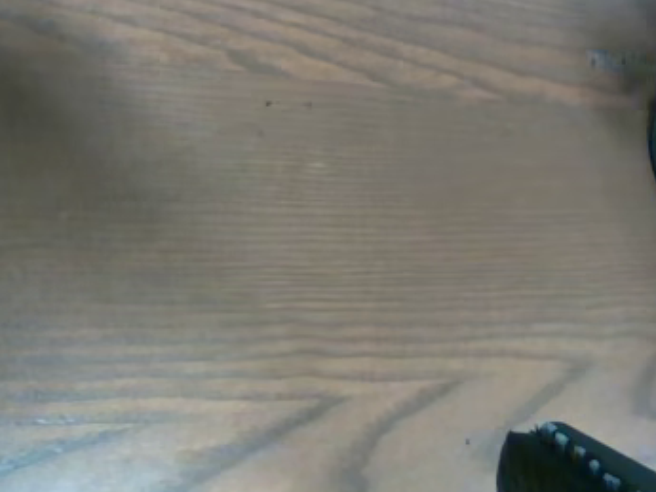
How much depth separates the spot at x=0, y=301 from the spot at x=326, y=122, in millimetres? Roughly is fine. Around 114 millimetres
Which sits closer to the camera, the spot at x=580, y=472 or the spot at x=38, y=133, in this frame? The spot at x=580, y=472
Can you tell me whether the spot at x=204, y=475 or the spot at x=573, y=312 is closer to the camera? The spot at x=204, y=475
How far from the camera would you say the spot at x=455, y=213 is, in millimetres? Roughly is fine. Around 397 millimetres
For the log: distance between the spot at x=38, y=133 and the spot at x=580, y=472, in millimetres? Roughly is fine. Around 260 millimetres
